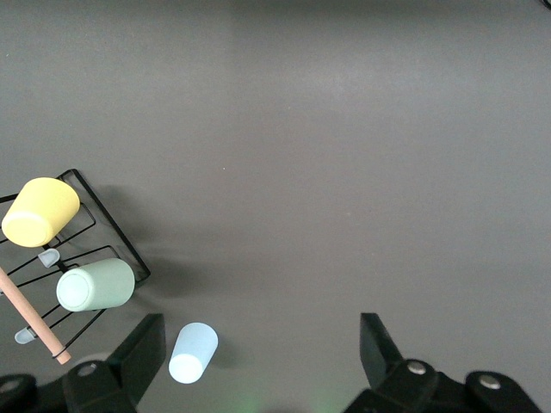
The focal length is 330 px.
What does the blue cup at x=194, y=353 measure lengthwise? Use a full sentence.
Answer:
In the real world, the longest dimension of the blue cup at x=194, y=353 is about 10.6 centimeters.
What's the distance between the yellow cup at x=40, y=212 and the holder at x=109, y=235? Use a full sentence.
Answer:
The Euclidean distance from the yellow cup at x=40, y=212 to the holder at x=109, y=235 measures 16.6 centimeters.
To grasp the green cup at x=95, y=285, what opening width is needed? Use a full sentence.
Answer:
In reality, the green cup at x=95, y=285 is 6.5 centimeters wide.
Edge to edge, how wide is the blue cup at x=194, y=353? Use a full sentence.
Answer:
For the blue cup at x=194, y=353, the width is 6.8 centimeters.
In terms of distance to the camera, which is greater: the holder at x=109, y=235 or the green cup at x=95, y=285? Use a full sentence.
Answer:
Out of the holder at x=109, y=235 and the green cup at x=95, y=285, the one further from the camera is the holder.
